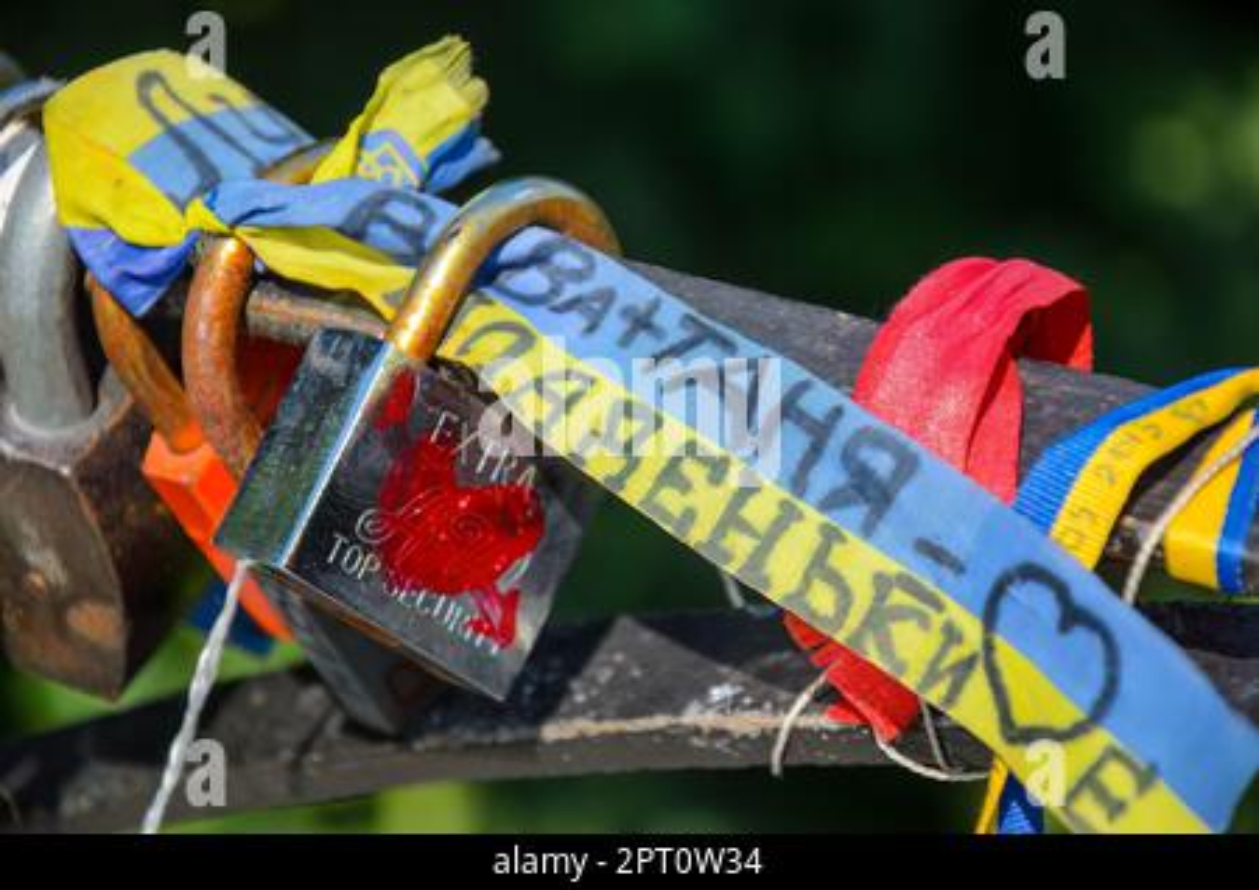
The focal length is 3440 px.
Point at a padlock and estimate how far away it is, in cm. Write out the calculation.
Pixel: (233, 438)
Edge pixels: (205, 242), (390, 734)
Size in pixels = √((390 − 205)² + (734 − 242)²) = 526 px
Physical size ≈ 8.5 cm
Distance = focal length × physical size / size in pixels = 3440 × 8.5 / 526 = 55.6 cm
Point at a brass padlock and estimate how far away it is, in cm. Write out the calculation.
Pixel: (421, 471)
Edge pixels: (393, 645), (471, 202)
Size in pixels = √((471 − 393)² + (645 − 202)²) = 450 px
Physical size ≈ 6.9 cm
Distance = focal length × physical size / size in pixels = 3440 × 6.9 / 450 = 52.7 cm
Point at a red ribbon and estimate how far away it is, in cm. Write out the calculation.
Pixel: (955, 415)
Edge pixels: (837, 717), (1011, 264)
Size in pixels = √((1011 − 837)² + (717 − 264)²) = 485 px
Physical size ≈ 7.3 cm
Distance = focal length × physical size / size in pixels = 3440 × 7.3 / 485 = 51.8 cm
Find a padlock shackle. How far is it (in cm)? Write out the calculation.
Pixel: (225, 328)
Edge pixels: (211, 446), (289, 155)
Size in pixels = √((289 − 211)² + (446 − 155)²) = 301 px
Physical size ≈ 4.8 cm
Distance = focal length × physical size / size in pixels = 3440 × 4.8 / 301 = 54.9 cm
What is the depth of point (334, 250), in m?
0.543
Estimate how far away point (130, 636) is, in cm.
60.9
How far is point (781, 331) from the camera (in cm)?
52.9
